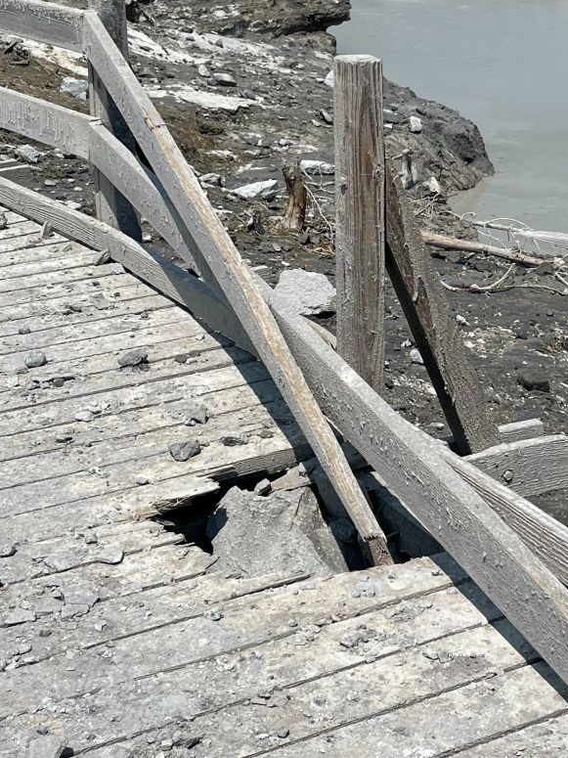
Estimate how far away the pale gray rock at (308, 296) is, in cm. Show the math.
Edges: (272, 292), (336, 292)
Physical size ~ 30.5 cm
Size in the image = 336 - 272 = 64 px
Focal length ~ 1360 px
Depth = focal length * physical size / size in the image = 1360 * 30.5 / 64 = 648.1 cm
